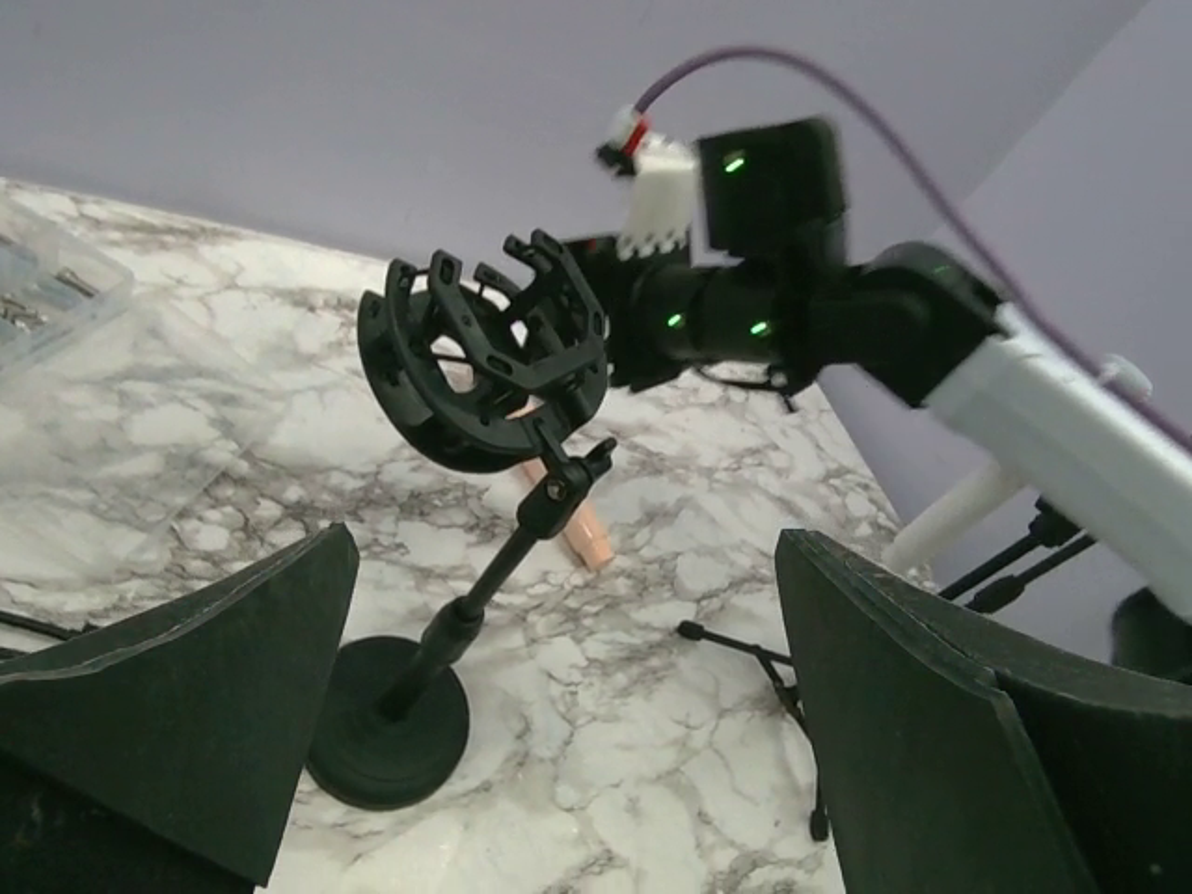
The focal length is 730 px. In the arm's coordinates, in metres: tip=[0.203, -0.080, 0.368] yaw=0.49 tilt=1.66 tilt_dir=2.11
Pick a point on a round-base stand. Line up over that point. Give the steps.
Round-base stand: pixel (375, 762)
Where the gripper would land: below the picture
Gap right in the picture ≈ 0.041 m
Gap up in the picture ≈ 0.089 m
Picture right, in the arm's axes = (cos(yaw), sin(yaw)) = (cos(0.49), sin(0.49)) = (0.882, 0.471)
Picture up, in the arm's axes = (-sin(yaw), cos(yaw)) = (-0.471, 0.882)
Move = gap right × picture right + gap up × picture up = 0.041 × (0.882, 0.471) + 0.089 × (-0.471, 0.882) = (-0.006, 0.098) m
Target = tip + move = (0.203, -0.080) + (-0.006, 0.098) = (0.197, 0.018) m
Length of the move = √((-0.006)² + 0.098²) = 0.098 m
Lined up before moving (within 0.02 m)? 0.098 ≥ 0.02, so no
